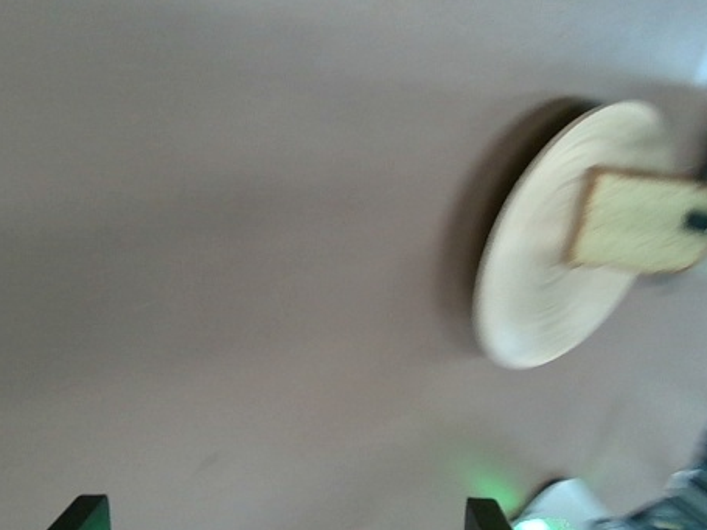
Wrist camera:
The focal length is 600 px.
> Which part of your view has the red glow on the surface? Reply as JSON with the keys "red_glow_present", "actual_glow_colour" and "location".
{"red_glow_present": false, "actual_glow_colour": "green", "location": "near the bottom, right of centre"}
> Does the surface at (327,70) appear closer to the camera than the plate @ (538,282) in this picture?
yes
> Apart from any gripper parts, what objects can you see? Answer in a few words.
A pale plate and a slice of bread.
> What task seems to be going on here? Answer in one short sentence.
A slice of bread seems to be being placed on or picked up from a plate.
